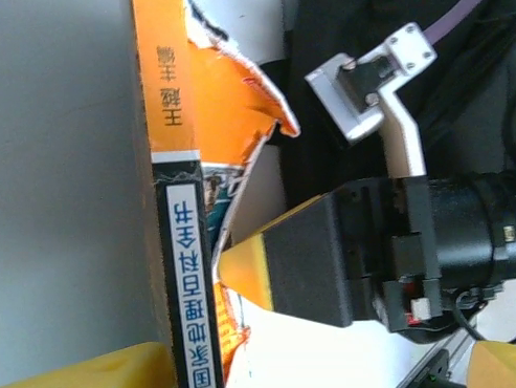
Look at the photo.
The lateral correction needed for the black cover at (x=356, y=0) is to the right.
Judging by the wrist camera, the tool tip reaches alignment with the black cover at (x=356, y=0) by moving up.
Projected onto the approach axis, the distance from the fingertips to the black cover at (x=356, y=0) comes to 20.3 centimetres.
